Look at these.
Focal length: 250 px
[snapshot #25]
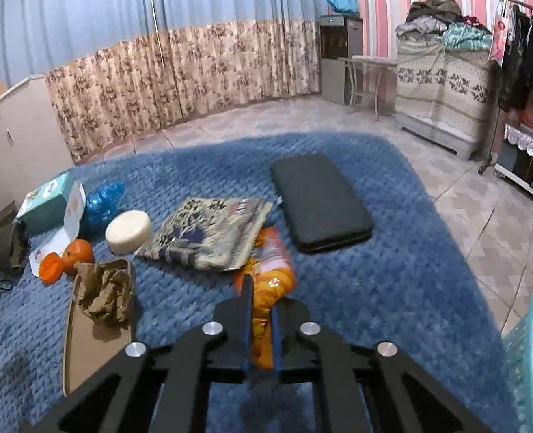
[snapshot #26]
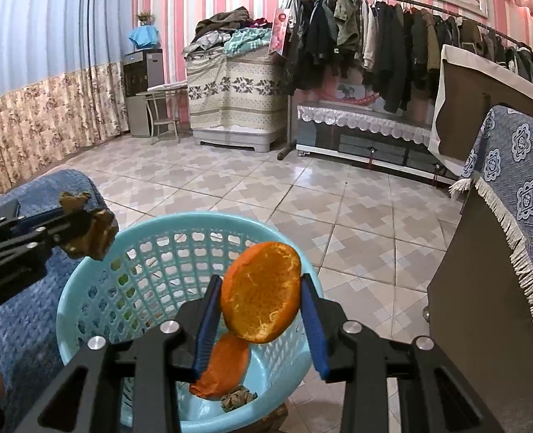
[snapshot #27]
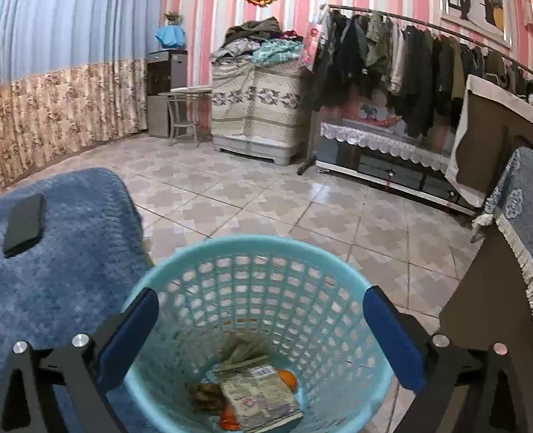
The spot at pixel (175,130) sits 99.9 inches from the camera.
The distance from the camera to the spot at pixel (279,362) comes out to 14.6 inches.
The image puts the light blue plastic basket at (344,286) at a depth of 10.6 inches.
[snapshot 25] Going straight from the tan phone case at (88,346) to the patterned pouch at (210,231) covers 6.5 inches.
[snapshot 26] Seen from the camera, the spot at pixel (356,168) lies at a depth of 68.3 inches.
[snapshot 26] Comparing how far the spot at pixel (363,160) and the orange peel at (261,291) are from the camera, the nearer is the orange peel at (261,291).
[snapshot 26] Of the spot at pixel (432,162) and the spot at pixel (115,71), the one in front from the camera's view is the spot at pixel (432,162).
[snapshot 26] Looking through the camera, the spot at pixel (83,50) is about 65.7 inches away.
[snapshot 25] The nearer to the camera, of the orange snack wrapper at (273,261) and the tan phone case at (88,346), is the orange snack wrapper.
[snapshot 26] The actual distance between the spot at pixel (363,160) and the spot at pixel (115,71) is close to 110.8 inches.
